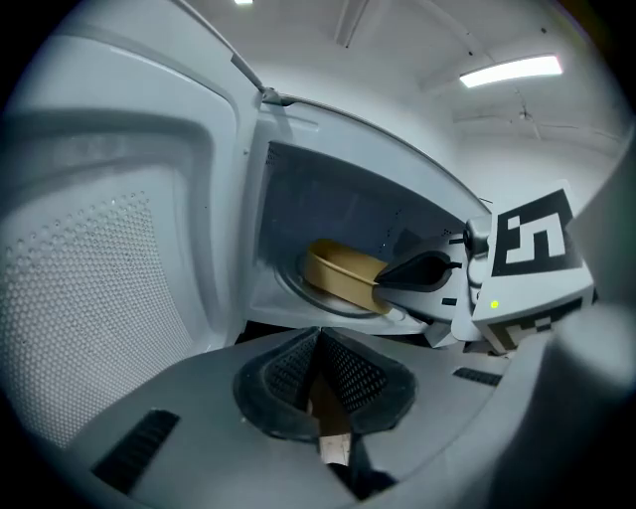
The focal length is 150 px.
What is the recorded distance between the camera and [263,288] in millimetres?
197

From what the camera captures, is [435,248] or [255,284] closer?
[435,248]

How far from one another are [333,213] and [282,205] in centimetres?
12.2

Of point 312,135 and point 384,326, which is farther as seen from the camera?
point 384,326

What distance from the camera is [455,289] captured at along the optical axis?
96 millimetres

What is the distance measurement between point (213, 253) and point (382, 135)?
0.14 metres

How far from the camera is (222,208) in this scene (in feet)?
0.28

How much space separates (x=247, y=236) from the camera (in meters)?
0.12

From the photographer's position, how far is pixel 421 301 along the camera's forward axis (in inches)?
4.63

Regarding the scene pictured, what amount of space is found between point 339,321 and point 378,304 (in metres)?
0.06

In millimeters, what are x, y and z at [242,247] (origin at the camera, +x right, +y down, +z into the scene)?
(-63, -5, 118)

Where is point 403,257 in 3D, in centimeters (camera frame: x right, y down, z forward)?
(10.0, 0.5, 16.3)

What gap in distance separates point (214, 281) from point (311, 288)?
149mm

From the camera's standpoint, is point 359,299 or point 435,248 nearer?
point 435,248

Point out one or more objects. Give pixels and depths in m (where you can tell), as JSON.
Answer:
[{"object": "open door", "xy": [99, 268]}, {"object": "tan food container", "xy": [342, 271]}, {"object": "turntable", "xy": [295, 295], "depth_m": 0.208}]

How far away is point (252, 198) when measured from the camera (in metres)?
0.11

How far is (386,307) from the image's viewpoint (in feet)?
0.59

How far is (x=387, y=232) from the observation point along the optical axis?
1.254 ft
